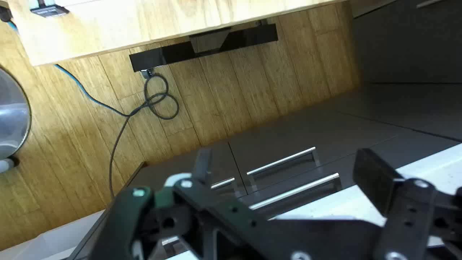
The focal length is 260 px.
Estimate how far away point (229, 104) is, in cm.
126.4
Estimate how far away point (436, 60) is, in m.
0.91
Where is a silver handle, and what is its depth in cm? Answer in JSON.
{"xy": [299, 154], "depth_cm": 64.7}
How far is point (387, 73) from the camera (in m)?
1.15
